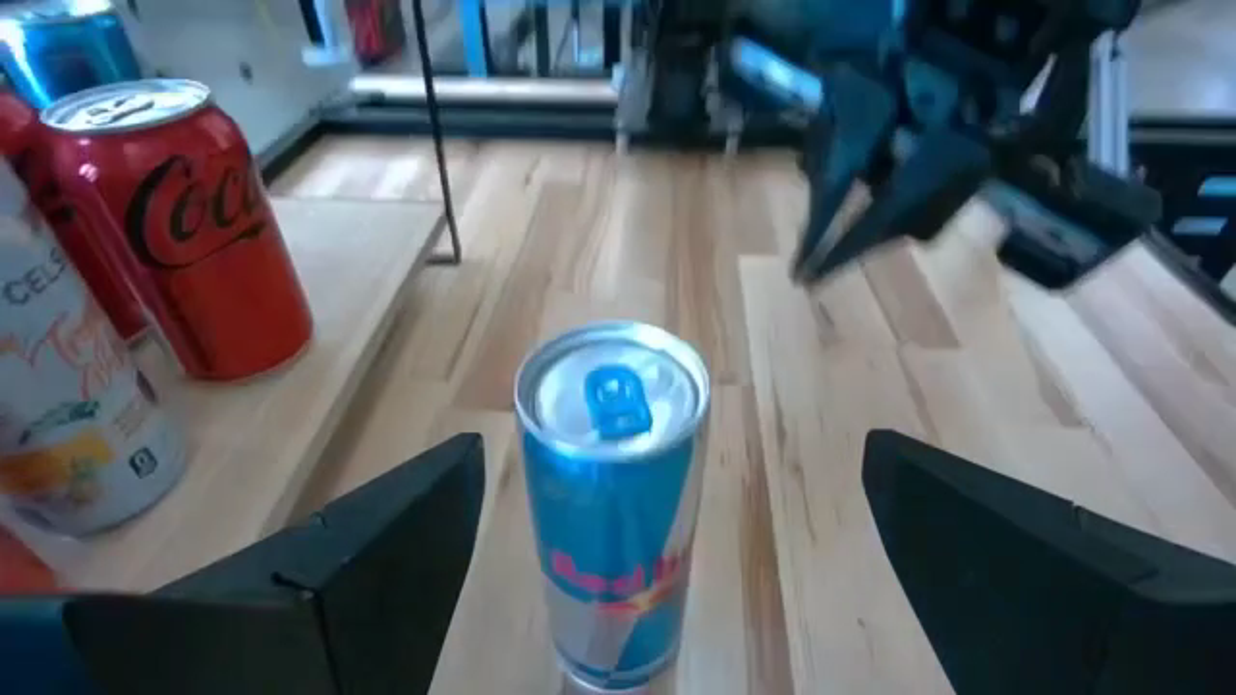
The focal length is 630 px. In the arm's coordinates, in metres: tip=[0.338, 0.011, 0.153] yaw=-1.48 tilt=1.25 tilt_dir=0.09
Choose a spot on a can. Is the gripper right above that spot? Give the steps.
Can: at (611, 506)
Spot straight below the gripper: below the picture
Offset right in the picture ≈ -0.013 m
Offset up in the picture ≈ 0.025 m
Picture right, in the arm's axes = (cos(yaw), sin(yaw)) = (cos(-1.48), sin(-1.48)) = (0.091, -0.996)
Picture up, in the arm's axes = (-sin(yaw), cos(yaw)) = (0.996, 0.091)
Move = offset right × picture right + offset up × picture up = -0.013 × (0.091, -0.996) + 0.025 × (0.996, 0.091) = (0.024, 0.015) m
Goal = tip + move = (0.338, 0.011) + (0.024, 0.015) = (0.362, 0.026) m
Length of the move = √(0.024² + 0.015²) = 0.028 m
Lined up (within 0.02 m)? 0.028 ≥ 0.02, so no
